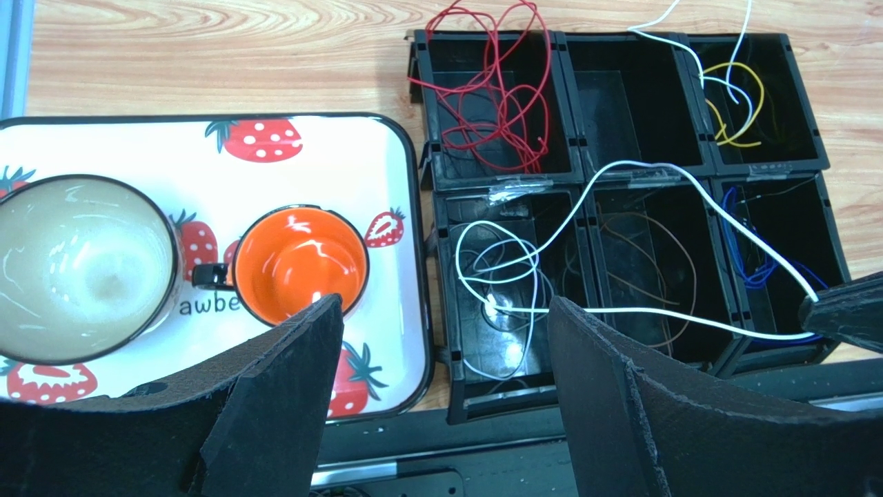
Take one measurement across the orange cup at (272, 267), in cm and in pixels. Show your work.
Physical span: about 12.0 cm
Edge pixels: (192, 281), (366, 251)
Apparent span = sqrt((366 - 192)^2 + (281 - 251)^2) = 177 px
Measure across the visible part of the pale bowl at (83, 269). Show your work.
Physical span: about 12.7 cm
Edge pixels: (88, 174), (88, 360)
Apparent span = 360 - 174 = 186 px
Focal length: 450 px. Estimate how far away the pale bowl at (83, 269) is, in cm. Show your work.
Depth = focal length * physical span / apparent span = 450 * 12.7 / 186 = 30.7 cm
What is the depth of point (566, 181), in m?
0.35
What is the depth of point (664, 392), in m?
0.07
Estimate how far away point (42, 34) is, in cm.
39.0
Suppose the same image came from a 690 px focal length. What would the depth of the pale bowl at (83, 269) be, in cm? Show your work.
Depth = focal length * physical span / apparent span = 690 * 12.7 / 186 = 47.1 cm
